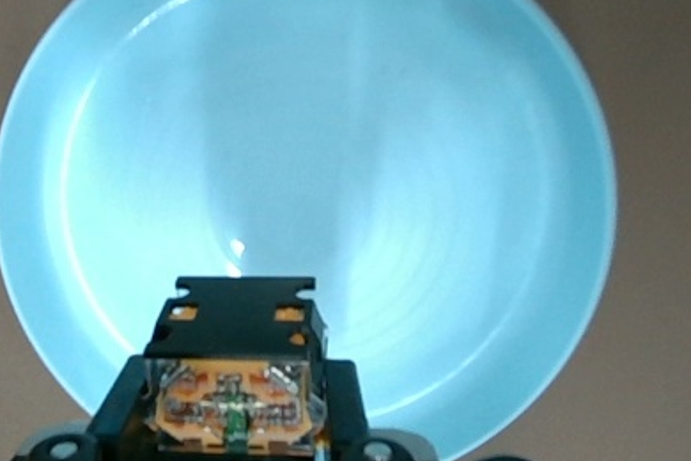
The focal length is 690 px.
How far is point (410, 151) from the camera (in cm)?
21.3
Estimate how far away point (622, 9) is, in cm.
20.6
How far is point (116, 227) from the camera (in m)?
0.221
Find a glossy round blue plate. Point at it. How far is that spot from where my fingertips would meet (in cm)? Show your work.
Where the fingertips would meet: pixel (238, 419), depth ~ 16.4 cm
Glossy round blue plate: pixel (305, 91), depth ~ 20.9 cm
Forward = object depth - fingertip depth = 20.9 - 16.4 = 4.5 cm
Right of the fingertips ~ 1.8 cm
Down from the fingertips ~ -8.3 cm
Distance = sqrt(forward**2 + right**2 + down**2) = sqrt(4.5**2 + 1.8**2 + (-8.3)**2) = 9.6 cm
